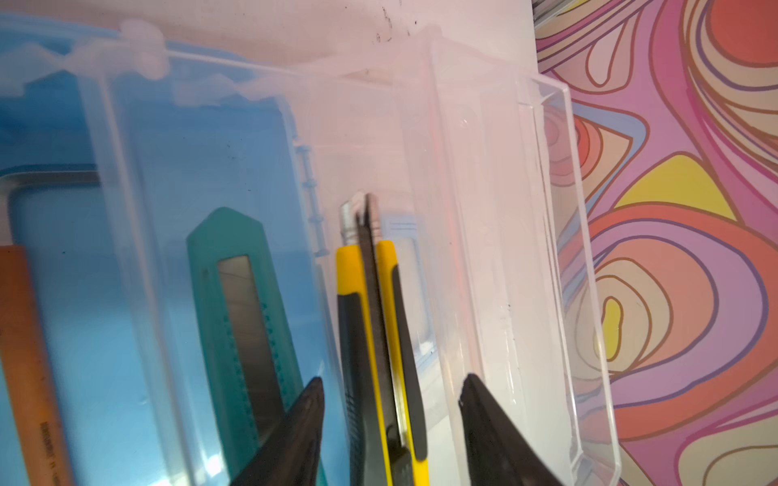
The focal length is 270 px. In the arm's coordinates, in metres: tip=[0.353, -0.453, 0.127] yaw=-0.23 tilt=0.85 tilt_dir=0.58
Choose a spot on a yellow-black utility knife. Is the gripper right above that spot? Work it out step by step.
Yellow-black utility knife: pixel (379, 315)
Going straight down, the gripper lands at: (347, 370)
Error right in the image: about 0.015 m
Error up in the image: about 0.020 m
Image right, in the arm's axes = (cos(yaw), sin(yaw)) = (cos(-0.23), sin(-0.23)) = (0.974, -0.228)
Image up, in the arm's axes = (-sin(yaw), cos(yaw)) = (0.228, 0.974)
Move = error right * image right + error up * image up = 0.015 * (0.974, -0.228) + 0.020 * (0.228, 0.974) = (0.019, 0.016) m
Goal = tip + move = (0.353, -0.453) + (0.019, 0.016) = (0.372, -0.437) m
Distance to move = sqrt(0.019^2 + 0.016^2) = 0.025 m
Lined up (within 0.02 m)? 0.025 >= 0.02, so no
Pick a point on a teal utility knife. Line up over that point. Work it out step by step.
Teal utility knife: pixel (240, 295)
Going straight down, the gripper lands at: (347, 370)
Error right in the image: about -0.042 m
Error up in the image: about 0.032 m
Image right, in the arm's axes = (cos(yaw), sin(yaw)) = (cos(-0.23), sin(-0.23)) = (0.974, -0.228)
Image up, in the arm's axes = (-sin(yaw), cos(yaw)) = (0.228, 0.974)
Move = error right * image right + error up * image up = -0.042 * (0.974, -0.228) + 0.032 * (0.228, 0.974) = (-0.034, 0.041) m
Goal = tip + move = (0.353, -0.453) + (-0.034, 0.041) = (0.319, -0.412) m
Distance to move = sqrt((-0.034)^2 + 0.041^2) = 0.053 m
Already lined up (within 0.02 m)? 0.053 >= 0.02, so no
